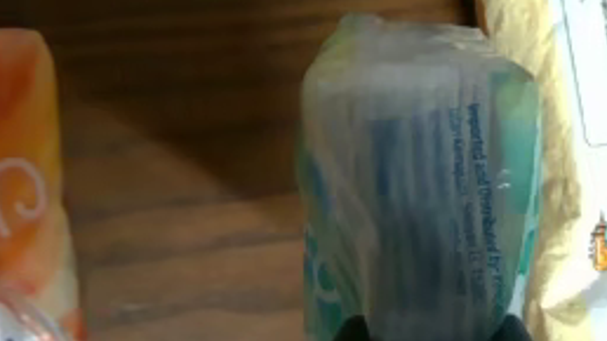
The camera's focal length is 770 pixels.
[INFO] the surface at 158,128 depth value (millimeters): 188
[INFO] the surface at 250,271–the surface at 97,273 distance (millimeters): 35
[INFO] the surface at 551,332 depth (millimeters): 186
